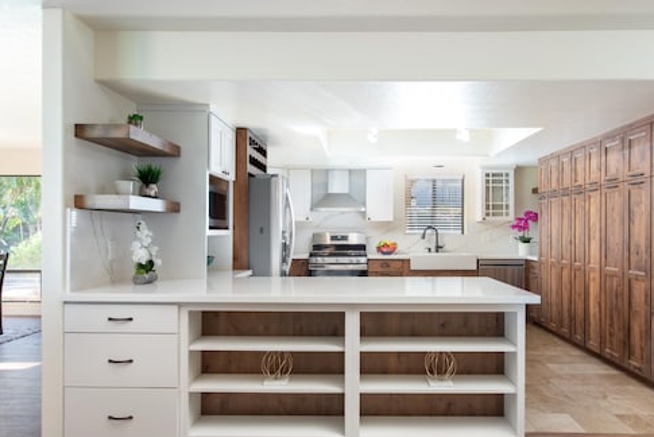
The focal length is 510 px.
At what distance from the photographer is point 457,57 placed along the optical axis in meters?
2.83

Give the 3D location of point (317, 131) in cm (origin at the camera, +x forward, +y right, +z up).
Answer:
(451, -8, 77)

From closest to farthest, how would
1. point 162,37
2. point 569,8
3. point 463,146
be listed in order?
1. point 569,8
2. point 162,37
3. point 463,146

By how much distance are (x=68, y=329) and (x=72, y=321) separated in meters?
0.04

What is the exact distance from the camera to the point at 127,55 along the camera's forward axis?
2.96m

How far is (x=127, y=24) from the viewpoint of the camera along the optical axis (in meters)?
2.86

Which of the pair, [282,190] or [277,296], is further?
[282,190]

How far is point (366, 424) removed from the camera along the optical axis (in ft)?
8.84

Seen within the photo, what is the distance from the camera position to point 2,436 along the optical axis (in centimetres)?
304

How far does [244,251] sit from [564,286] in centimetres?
327

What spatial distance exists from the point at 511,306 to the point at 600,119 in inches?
80.9

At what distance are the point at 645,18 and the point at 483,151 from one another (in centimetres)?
357

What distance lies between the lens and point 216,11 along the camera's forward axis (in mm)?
2658

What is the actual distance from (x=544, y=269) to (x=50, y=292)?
493cm

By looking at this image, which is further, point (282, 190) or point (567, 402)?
point (282, 190)

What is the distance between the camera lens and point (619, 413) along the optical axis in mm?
3166

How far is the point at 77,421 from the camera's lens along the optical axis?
2.65 m

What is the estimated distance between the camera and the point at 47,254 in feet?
8.76

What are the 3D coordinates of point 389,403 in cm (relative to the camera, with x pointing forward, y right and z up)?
(284, 35, -105)

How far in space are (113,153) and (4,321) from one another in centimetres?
465

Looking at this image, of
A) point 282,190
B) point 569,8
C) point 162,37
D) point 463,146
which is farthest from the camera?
point 463,146

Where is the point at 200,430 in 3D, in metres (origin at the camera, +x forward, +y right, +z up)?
(2.67, -0.65, -1.10)

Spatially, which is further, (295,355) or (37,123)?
(37,123)
